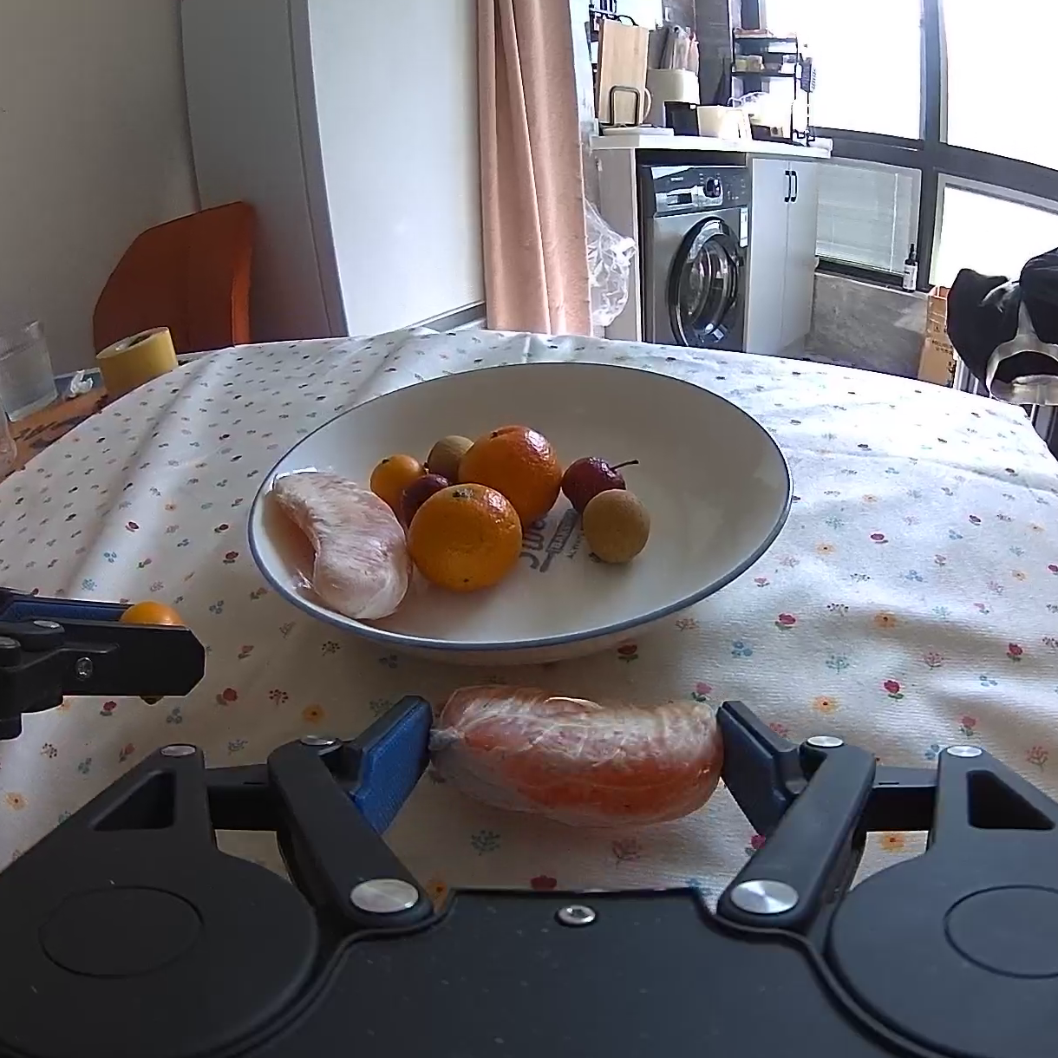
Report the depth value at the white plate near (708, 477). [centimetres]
26.1 cm

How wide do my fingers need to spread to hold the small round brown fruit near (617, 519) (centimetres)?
2.4 cm

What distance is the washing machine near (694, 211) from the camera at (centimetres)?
160.2 cm

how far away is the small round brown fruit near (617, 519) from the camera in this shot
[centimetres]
23.4 cm

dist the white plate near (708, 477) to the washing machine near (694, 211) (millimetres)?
1653 mm

